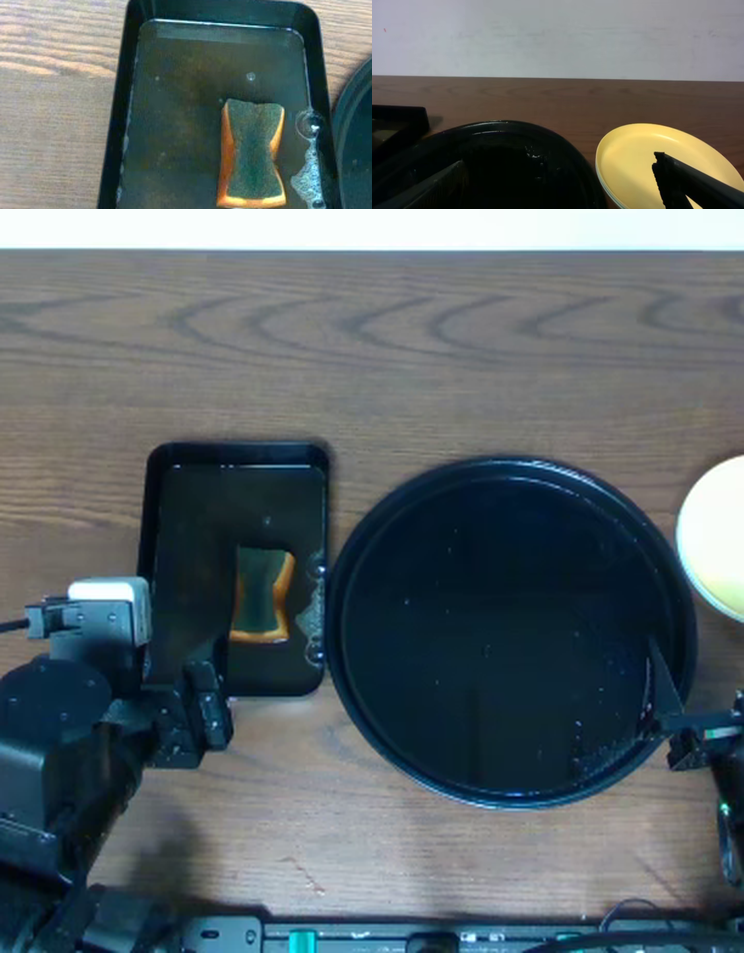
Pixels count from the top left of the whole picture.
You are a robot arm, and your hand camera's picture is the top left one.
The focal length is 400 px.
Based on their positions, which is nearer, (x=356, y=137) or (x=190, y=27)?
(x=356, y=137)

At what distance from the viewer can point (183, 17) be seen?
0.418 metres

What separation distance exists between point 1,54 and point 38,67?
0.036 metres

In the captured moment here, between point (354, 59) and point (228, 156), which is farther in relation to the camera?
point (354, 59)

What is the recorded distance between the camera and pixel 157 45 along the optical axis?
41.1 cm

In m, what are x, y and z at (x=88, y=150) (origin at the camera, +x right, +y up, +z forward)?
(-0.082, -0.040, 0.366)

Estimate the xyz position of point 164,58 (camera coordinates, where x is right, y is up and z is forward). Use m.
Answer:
(-0.019, 0.045, 0.404)

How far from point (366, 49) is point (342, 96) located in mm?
87

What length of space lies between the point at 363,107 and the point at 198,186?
0.181 metres

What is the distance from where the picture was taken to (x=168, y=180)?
13.61 inches

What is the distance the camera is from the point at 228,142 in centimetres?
33.9

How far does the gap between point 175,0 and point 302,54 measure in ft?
0.456

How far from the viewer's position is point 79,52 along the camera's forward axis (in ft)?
1.356

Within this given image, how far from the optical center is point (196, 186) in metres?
0.342

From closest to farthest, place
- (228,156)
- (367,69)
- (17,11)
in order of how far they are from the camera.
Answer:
(228,156)
(367,69)
(17,11)

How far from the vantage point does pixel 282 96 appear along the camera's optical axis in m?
0.382

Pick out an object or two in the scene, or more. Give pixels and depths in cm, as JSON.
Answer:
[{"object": "orange-green sponge", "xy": [253, 153], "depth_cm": 32.6}, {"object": "small rectangular black tray", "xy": [119, 140], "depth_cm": 35.4}]

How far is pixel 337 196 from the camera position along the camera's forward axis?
1.022ft
